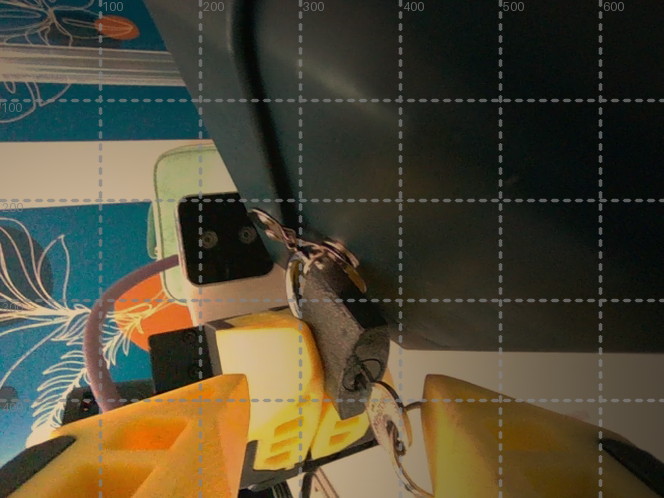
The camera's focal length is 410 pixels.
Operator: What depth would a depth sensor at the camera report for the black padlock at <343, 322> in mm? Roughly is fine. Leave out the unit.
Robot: 100
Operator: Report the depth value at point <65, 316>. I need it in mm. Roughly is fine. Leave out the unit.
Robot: 666
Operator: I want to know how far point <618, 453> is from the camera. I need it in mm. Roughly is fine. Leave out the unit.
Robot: 60
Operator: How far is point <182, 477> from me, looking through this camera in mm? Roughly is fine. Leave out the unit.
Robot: 55
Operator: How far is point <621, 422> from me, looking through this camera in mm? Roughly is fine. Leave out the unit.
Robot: 177
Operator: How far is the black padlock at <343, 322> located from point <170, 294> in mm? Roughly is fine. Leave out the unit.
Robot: 590
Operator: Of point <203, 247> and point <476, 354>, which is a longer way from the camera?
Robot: point <476, 354>
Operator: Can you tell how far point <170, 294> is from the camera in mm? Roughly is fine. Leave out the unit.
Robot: 632
